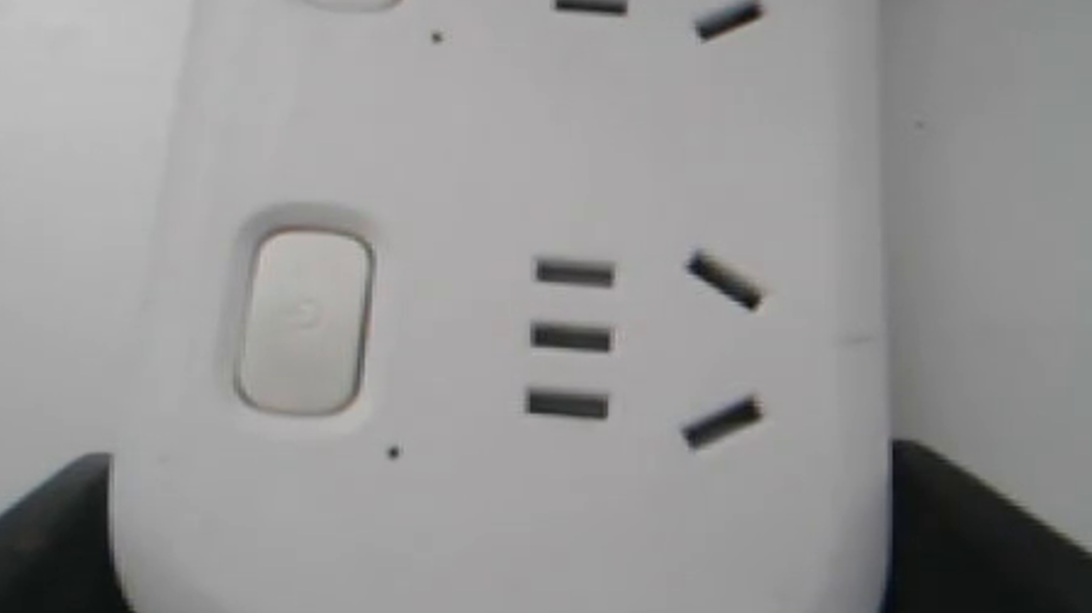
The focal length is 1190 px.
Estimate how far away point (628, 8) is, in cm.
11.0
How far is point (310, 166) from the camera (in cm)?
10.4
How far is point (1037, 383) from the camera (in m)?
0.14
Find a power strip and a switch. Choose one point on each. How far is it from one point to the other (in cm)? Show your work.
Power strip: at (509, 402), depth ≈ 9.8 cm
Switch: at (305, 329), depth ≈ 10.0 cm
Difference across the image ≈ 1.8 cm
Depth difference = 10.0 − 9.8 = 0.2 cm
Straight-line distance = √(difference across the image² + depth difference²) = √(1.8² + 0.2²) = 1.8 cm
